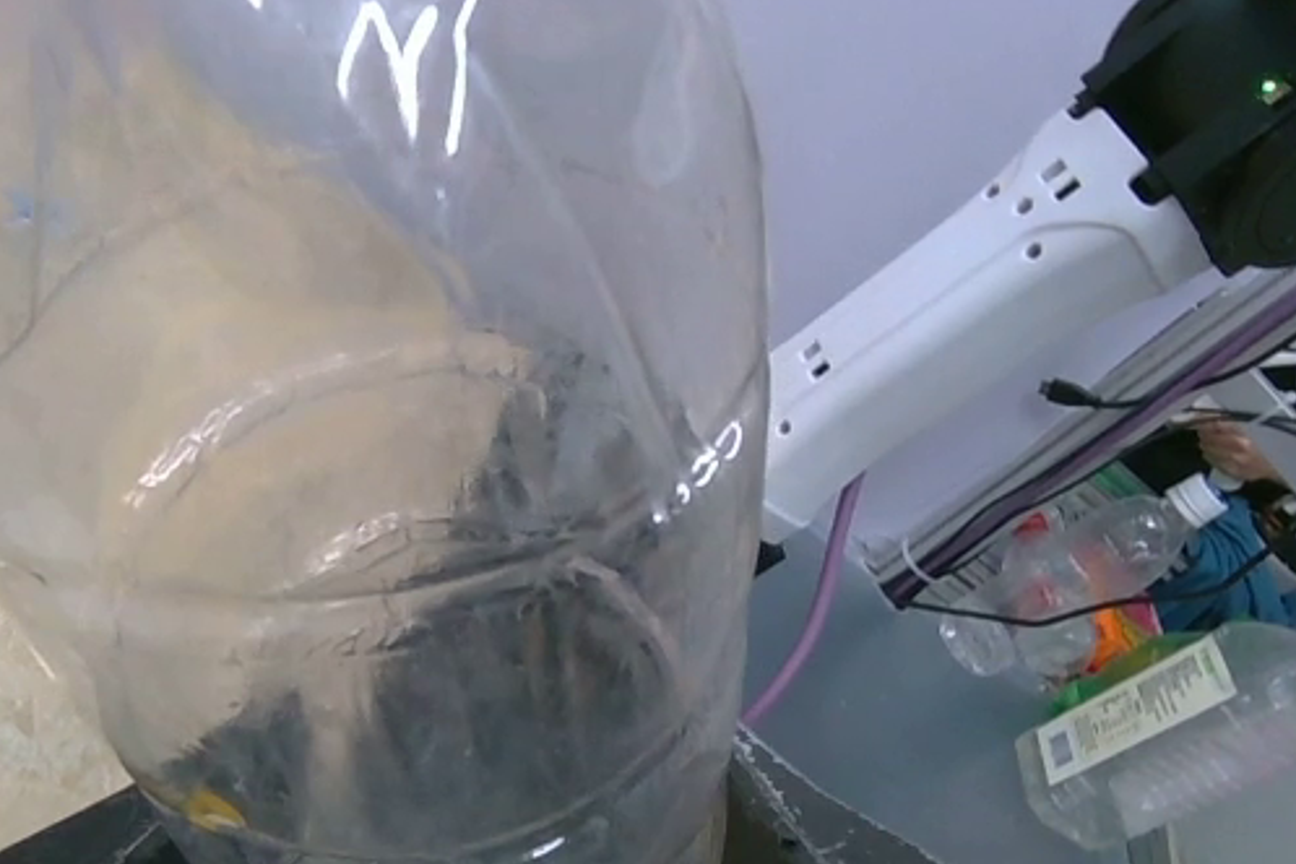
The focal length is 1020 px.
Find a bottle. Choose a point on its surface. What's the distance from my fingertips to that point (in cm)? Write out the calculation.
Where the fingertips would meet: pixel (493, 727), depth ≈ 14.8 cm
Bottle: pixel (1253, 701), depth ≈ 63.1 cm
Ahead = object depth − fingertip depth = 63.1 − 14.8 = 48.3 cm
Right of the fingertips ≈ 45.0 cm
Down from the fingertips ≈ 6.5 cm
Total distance = √(ahead² + right² + down²) = √(48.3² + 45.0² + 6.5²) = 66.3 cm
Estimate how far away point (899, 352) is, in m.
0.373
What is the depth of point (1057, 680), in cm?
85.2
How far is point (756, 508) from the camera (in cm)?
43.6
